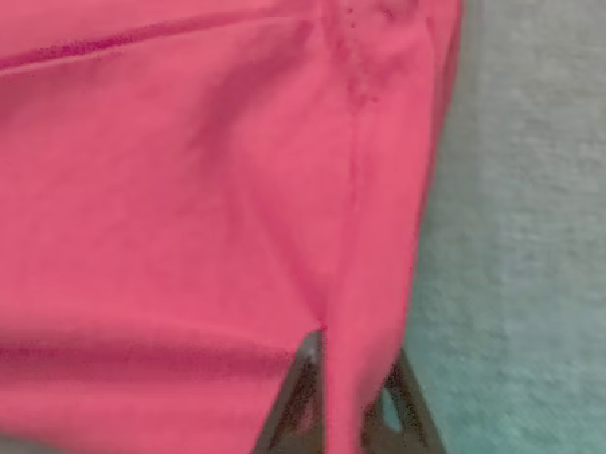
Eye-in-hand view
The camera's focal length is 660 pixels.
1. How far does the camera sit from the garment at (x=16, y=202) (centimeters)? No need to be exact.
The garment at (x=16, y=202) sits about 12 centimeters away.
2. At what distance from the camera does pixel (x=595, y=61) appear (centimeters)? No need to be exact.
I'd say 13 centimeters.
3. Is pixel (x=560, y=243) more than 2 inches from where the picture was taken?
yes
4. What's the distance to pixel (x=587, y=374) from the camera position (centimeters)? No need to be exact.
I'd say 10 centimeters.
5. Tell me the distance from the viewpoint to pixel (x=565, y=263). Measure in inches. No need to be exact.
The depth is 4 inches.
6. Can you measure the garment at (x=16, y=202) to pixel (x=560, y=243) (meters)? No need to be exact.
I'd say 0.10 meters.
